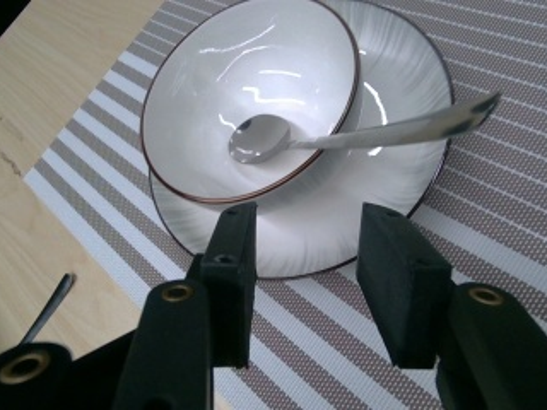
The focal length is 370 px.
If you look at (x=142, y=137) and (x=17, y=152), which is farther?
(x=17, y=152)

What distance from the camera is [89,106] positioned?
0.333m

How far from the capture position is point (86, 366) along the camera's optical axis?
6.1 cm

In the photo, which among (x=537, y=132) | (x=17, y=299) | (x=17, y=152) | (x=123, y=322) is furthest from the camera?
(x=17, y=152)

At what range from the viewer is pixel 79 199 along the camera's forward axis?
0.298 m

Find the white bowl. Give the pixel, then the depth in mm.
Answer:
(252, 94), 215 mm

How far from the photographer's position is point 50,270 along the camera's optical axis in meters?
0.283

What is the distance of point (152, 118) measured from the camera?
19.6 cm

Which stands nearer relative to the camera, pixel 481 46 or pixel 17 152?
pixel 481 46

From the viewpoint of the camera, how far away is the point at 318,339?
19.7 cm

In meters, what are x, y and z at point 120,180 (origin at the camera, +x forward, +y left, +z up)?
(0.289, 0.119, 0.019)

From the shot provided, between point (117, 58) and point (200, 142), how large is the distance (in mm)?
196

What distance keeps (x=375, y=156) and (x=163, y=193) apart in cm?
12.9

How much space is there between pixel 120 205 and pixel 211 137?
0.110 meters

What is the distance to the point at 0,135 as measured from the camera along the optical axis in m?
0.368

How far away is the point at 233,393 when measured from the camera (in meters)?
0.203

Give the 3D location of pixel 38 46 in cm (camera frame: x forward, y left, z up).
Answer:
(40.1, 25.6, 17.3)

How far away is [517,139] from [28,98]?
425 millimetres
